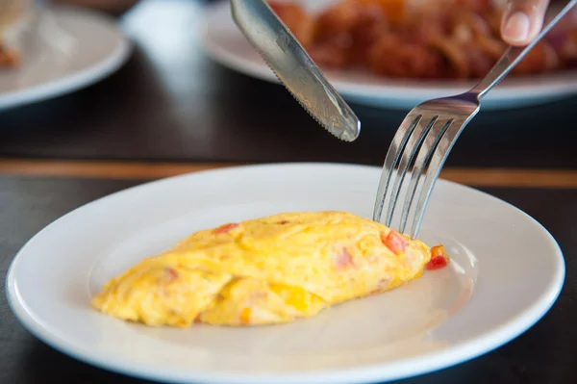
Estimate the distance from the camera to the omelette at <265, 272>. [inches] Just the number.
17.1
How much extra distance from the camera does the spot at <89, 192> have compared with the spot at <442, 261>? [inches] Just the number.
5.2
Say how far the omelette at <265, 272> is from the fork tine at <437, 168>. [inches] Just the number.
3.8
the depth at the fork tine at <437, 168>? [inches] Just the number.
19.2
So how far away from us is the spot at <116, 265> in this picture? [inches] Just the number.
18.8
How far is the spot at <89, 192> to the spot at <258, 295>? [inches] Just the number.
7.9
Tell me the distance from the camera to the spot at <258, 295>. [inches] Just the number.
16.9
